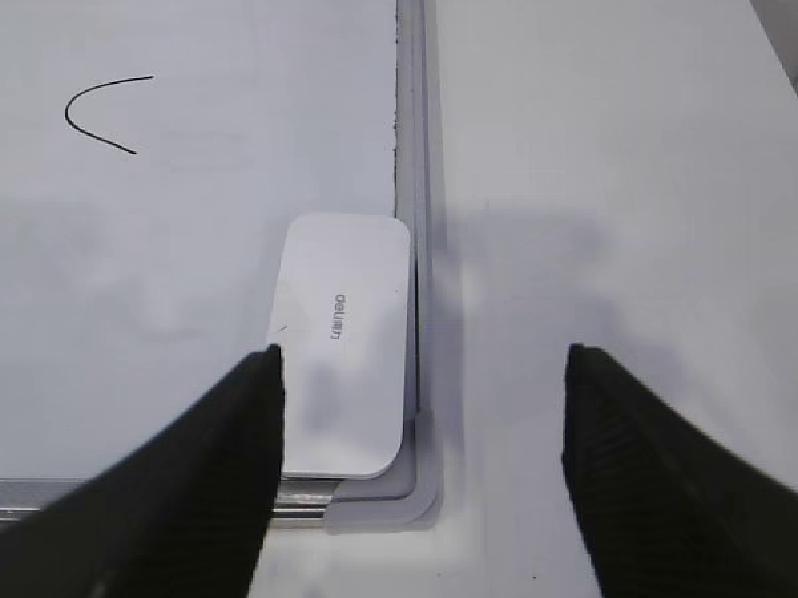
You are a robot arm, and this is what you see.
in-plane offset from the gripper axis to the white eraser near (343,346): 1.3in to the left; 3.3in down
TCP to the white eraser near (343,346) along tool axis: 5.8in
